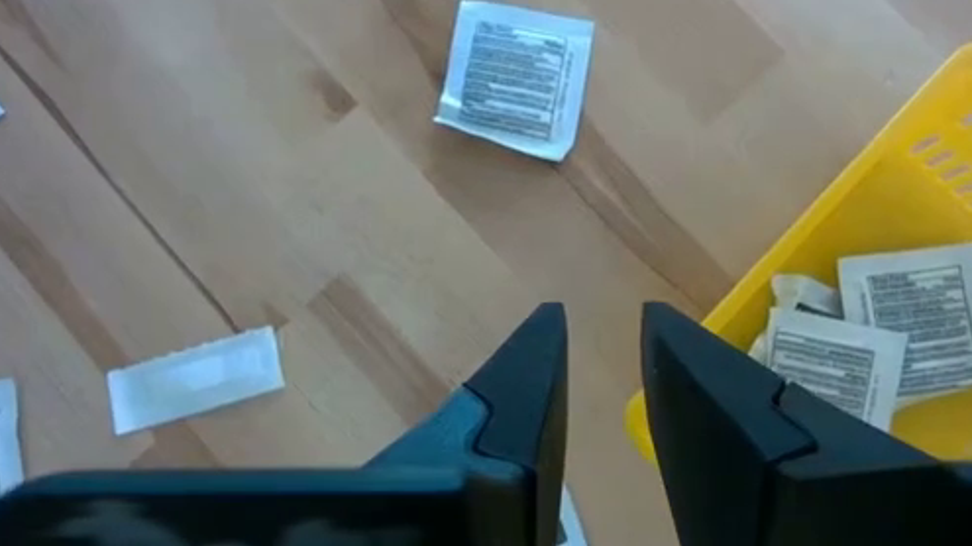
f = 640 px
Is the narrow plain white strip at pixel x=213, y=376 less than 34 mm in width? Answer yes or no.
yes

Right or left? Which way must the narrow plain white strip at pixel x=213, y=376 be moved for it to appear horizontally centred in the photo?
right

